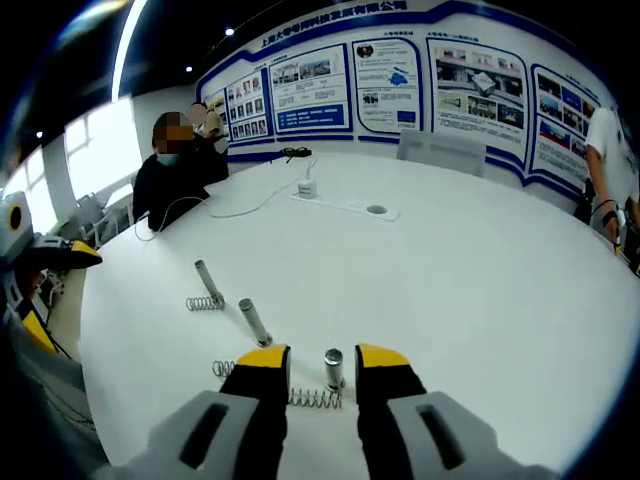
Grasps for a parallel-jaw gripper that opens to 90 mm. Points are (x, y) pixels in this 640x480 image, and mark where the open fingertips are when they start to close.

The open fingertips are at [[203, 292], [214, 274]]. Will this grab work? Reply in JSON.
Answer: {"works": true}

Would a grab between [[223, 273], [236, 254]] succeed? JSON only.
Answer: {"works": false, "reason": "misses"}

